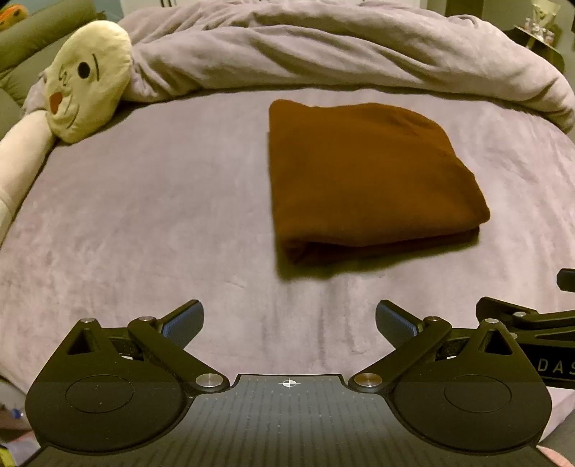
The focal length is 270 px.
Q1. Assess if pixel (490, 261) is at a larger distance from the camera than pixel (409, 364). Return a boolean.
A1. True

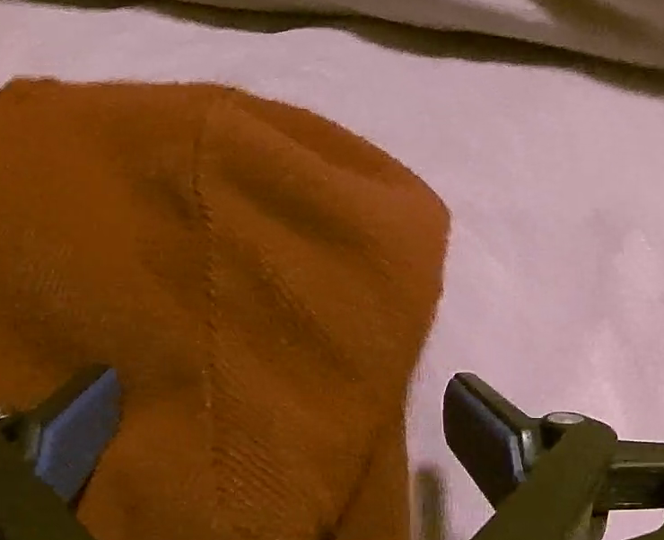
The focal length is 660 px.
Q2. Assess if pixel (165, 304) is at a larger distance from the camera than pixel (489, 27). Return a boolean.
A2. False

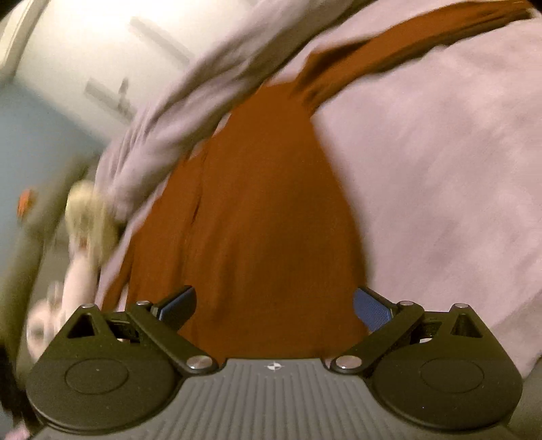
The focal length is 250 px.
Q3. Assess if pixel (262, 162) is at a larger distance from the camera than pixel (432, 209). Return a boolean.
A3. True

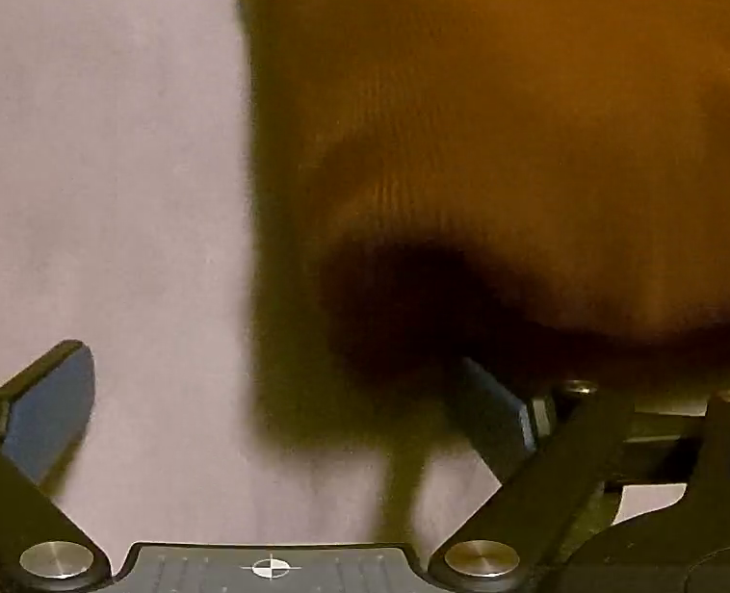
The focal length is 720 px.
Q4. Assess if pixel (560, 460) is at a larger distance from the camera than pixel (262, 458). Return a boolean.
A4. False

